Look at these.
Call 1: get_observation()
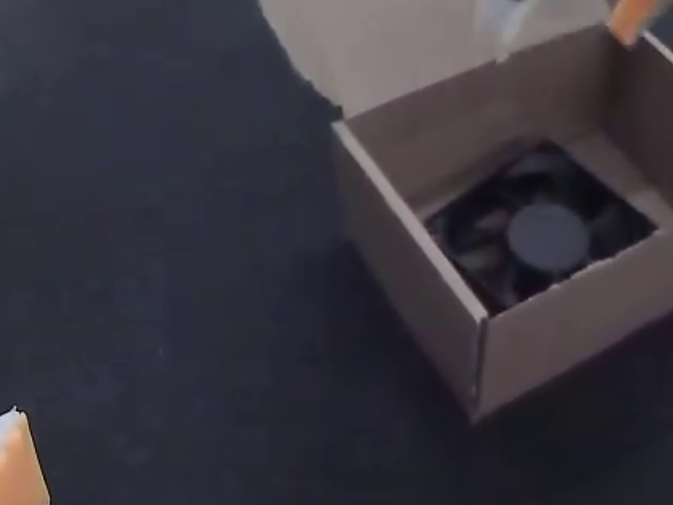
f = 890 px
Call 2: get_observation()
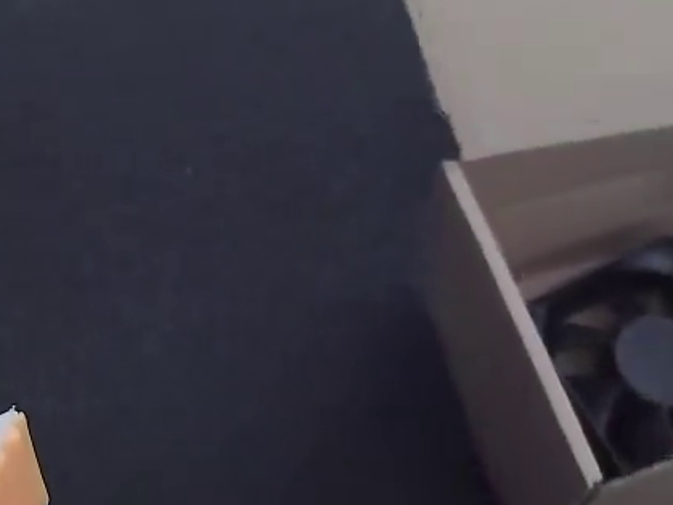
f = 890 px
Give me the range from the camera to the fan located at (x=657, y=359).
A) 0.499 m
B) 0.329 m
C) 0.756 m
B) 0.329 m
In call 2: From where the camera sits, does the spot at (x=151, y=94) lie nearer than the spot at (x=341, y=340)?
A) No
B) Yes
A) No
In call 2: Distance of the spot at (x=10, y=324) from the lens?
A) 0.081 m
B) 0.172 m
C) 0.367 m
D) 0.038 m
C) 0.367 m
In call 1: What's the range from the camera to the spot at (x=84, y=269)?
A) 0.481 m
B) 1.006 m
A) 0.481 m
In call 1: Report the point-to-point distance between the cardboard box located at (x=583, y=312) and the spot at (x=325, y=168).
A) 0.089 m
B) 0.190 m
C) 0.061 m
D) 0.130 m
B) 0.190 m
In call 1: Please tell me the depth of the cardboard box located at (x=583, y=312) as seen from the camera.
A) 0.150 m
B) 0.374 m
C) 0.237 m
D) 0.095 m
B) 0.374 m
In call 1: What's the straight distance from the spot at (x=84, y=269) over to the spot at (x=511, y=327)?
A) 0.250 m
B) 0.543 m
A) 0.250 m
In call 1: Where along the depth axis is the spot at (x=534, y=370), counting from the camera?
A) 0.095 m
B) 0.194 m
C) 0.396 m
C) 0.396 m
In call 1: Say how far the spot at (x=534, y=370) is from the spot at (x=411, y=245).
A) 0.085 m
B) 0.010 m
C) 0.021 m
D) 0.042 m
A) 0.085 m
